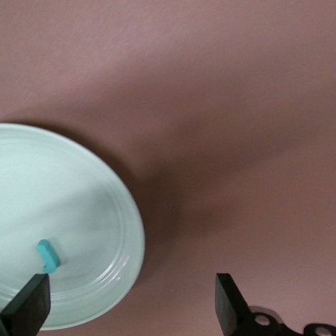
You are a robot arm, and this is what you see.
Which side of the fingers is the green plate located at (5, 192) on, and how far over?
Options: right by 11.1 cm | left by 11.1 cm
left by 11.1 cm
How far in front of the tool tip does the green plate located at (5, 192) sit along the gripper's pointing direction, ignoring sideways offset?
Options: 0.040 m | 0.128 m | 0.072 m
0.072 m
